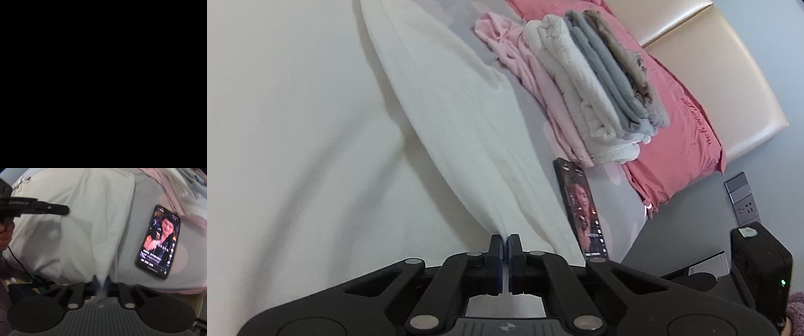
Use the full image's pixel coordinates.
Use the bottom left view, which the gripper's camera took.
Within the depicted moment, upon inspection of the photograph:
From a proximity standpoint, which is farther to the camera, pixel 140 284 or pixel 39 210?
pixel 140 284

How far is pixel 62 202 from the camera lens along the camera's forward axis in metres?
0.205

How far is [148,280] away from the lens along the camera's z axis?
15.7 cm

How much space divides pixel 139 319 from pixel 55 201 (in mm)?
285

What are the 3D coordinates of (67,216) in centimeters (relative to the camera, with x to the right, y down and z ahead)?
(-7.5, -8.4, 19.0)

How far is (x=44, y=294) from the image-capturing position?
0.064 metres

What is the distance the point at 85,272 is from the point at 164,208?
222 millimetres

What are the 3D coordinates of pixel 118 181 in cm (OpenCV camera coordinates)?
(4.5, -20.4, 20.9)

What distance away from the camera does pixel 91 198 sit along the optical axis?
0.645ft

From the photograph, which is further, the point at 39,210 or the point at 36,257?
the point at 36,257

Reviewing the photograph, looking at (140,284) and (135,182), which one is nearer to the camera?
(140,284)

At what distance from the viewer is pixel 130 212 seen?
0.186 meters

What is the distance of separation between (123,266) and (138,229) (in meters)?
0.077

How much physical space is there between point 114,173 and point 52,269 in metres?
0.333

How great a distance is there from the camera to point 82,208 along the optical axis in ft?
0.617

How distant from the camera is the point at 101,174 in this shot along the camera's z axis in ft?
0.744

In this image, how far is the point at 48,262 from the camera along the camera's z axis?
0.185 meters
